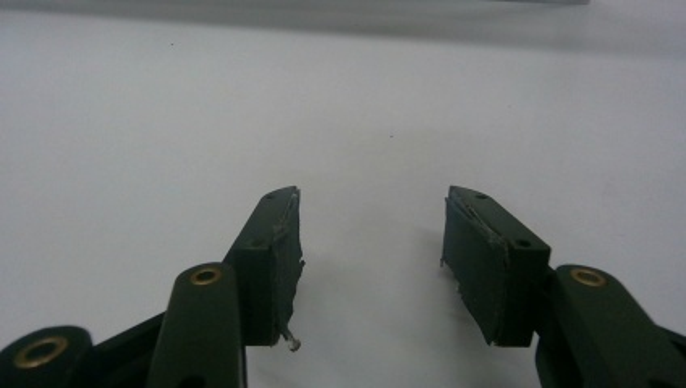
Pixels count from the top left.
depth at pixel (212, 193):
14.7 cm.
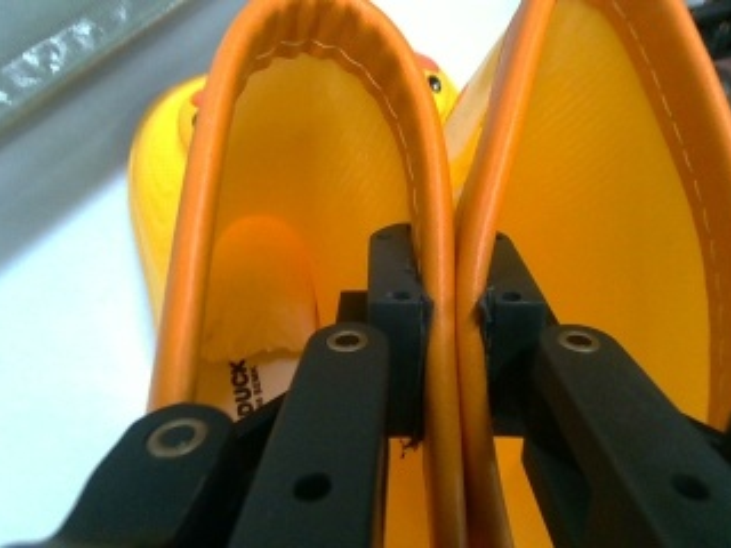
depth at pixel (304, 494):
5.3 cm.
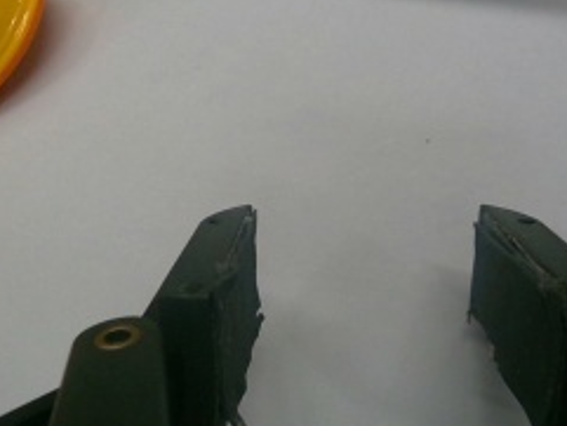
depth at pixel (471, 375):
10.5 cm.
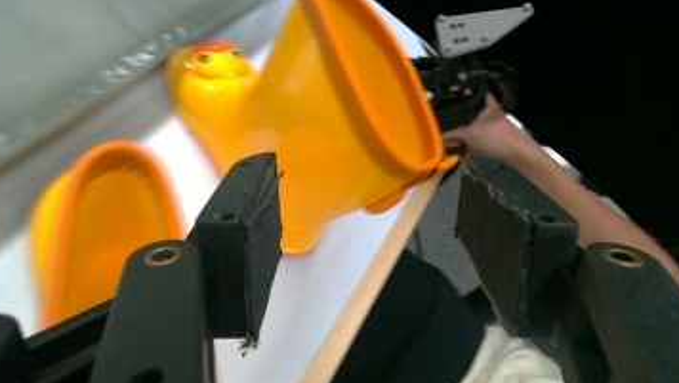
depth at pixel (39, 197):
29.5 cm.
